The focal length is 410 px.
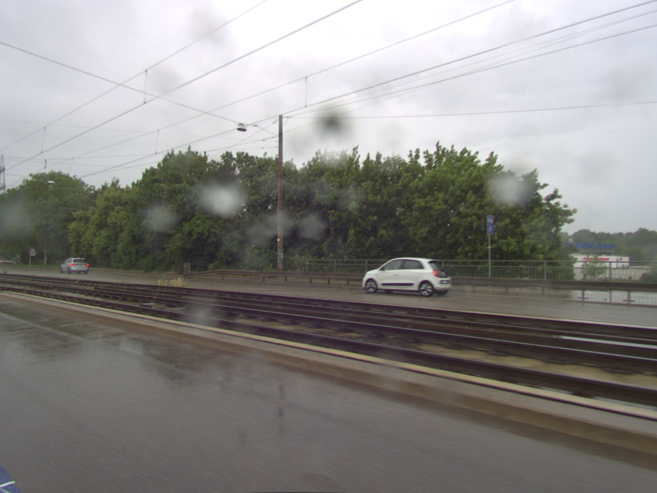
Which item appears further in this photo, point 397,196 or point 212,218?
point 212,218

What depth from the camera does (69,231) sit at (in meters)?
60.6

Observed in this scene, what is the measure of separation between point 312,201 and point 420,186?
387 inches

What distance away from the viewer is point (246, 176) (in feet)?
121

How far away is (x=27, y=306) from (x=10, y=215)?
80426 mm

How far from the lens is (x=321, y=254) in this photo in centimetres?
3470

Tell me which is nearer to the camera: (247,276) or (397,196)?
(397,196)

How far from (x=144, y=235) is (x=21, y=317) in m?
35.7

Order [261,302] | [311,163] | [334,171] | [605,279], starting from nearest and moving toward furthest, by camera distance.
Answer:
[261,302] < [605,279] < [334,171] < [311,163]

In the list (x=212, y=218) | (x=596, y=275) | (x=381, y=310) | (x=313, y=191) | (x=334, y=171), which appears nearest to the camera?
(x=381, y=310)

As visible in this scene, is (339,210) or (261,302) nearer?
(261,302)

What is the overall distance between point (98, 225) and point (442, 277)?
171 ft

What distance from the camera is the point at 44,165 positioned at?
24632mm

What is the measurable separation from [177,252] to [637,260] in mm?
32528

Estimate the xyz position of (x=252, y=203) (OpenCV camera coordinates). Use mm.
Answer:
(-6441, -3525, 34179)

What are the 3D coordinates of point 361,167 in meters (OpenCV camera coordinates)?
(2.25, -5.35, 28.85)

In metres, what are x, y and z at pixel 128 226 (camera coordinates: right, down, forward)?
(-22.24, -2.09, 44.00)

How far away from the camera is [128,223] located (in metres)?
47.3

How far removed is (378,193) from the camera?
28.0 metres

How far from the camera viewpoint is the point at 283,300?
1309 cm

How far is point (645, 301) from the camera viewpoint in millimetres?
14326

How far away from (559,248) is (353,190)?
42.0 feet

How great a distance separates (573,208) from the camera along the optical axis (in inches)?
946
